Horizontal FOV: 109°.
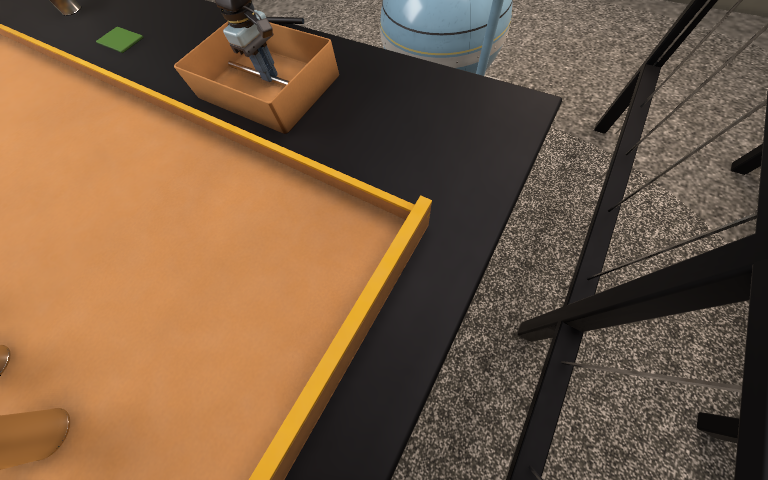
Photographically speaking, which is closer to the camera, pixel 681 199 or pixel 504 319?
pixel 504 319

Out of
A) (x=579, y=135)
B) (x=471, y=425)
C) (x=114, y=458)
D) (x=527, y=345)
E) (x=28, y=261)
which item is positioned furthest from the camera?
(x=579, y=135)

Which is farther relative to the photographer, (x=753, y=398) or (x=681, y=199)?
(x=681, y=199)

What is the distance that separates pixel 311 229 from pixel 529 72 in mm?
1870

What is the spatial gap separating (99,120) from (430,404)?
1361 mm

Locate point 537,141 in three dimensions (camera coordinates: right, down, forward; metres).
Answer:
(0.333, -0.214, 0.597)

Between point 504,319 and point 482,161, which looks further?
point 504,319

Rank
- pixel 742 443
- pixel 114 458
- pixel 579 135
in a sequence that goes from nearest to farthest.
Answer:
pixel 742 443 < pixel 114 458 < pixel 579 135

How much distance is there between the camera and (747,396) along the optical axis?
28.6 cm

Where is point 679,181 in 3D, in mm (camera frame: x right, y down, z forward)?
(1416, -280, 1320)

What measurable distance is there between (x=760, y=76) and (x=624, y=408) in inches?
80.60

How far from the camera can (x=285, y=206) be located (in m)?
0.578

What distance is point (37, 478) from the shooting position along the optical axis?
0.413 metres

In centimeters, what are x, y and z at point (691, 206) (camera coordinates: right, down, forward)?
(140.9, -15.4, 126.3)

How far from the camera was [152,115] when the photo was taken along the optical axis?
73.5 centimetres

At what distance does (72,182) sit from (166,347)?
1.715 ft

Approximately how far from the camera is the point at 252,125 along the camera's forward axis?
2.276ft

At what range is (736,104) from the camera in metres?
1.478

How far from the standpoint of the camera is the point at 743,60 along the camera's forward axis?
160.3 cm

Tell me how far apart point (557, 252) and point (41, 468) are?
61.13 inches

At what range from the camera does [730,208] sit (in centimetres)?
124.3

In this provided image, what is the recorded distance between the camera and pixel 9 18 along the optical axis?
3.439ft

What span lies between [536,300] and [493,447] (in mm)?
568
